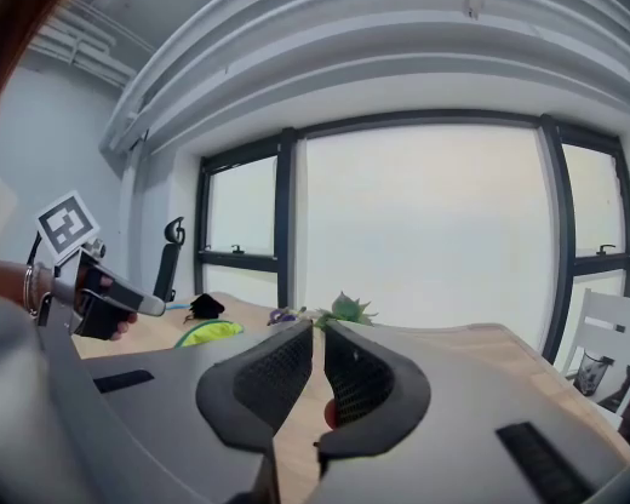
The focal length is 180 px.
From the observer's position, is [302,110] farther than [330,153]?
No

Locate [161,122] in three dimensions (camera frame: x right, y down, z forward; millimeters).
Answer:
(-1336, -1075, 1060)

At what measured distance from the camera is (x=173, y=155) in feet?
3.978

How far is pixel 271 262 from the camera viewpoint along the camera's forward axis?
3.812ft

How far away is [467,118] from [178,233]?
1935 millimetres

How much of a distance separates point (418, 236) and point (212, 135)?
1514 mm

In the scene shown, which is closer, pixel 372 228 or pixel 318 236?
pixel 372 228

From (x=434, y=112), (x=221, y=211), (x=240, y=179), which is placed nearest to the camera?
(x=434, y=112)

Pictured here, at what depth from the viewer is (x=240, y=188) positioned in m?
1.320

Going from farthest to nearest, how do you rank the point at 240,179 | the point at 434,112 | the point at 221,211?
the point at 221,211 → the point at 240,179 → the point at 434,112

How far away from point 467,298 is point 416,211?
0.552 meters

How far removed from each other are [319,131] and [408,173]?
2.015ft

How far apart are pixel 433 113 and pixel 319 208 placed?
0.888 meters

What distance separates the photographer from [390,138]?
35.46 inches

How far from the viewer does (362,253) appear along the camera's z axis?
1.023 metres

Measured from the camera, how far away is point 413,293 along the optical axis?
0.924 metres

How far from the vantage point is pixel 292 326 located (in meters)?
0.105

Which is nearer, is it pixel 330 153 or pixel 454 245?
pixel 454 245

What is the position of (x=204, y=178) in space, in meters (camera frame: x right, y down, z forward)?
(-1.019, -0.652, 1.432)

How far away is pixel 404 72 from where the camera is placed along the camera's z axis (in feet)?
1.761

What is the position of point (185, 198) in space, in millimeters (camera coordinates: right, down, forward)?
(-1114, -442, 1333)

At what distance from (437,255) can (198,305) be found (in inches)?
44.74

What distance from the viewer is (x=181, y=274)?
1.346 meters
